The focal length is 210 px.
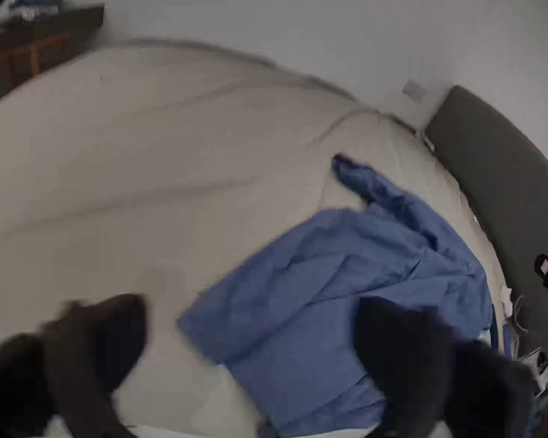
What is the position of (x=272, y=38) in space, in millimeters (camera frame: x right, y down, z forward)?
(19, -950, 857)

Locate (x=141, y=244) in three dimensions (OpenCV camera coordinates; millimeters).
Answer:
(-140, 30, 197)

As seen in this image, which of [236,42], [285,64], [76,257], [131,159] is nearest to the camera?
[76,257]

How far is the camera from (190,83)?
1.544 feet

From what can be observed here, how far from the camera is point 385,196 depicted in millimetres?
403

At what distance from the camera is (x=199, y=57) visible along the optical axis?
655 millimetres

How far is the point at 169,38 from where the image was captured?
2.623 feet

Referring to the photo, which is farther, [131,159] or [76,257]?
[131,159]

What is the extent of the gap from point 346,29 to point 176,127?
111.6 cm

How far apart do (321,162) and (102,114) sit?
1.512 ft

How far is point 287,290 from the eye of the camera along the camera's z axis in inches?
9.00

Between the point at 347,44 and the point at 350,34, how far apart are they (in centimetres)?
6.3

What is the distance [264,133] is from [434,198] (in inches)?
24.16

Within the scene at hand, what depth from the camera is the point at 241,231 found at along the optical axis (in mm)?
259

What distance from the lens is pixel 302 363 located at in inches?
7.43

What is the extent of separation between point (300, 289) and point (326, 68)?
4.000 ft

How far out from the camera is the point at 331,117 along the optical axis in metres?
0.656

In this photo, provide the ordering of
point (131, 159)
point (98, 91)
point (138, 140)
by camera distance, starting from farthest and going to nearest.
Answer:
point (98, 91), point (138, 140), point (131, 159)

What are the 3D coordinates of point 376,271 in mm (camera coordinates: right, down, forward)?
(157, 82, 301)

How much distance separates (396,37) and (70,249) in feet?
5.006

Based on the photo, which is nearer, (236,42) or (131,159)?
(131,159)

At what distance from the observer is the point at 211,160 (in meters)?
0.313
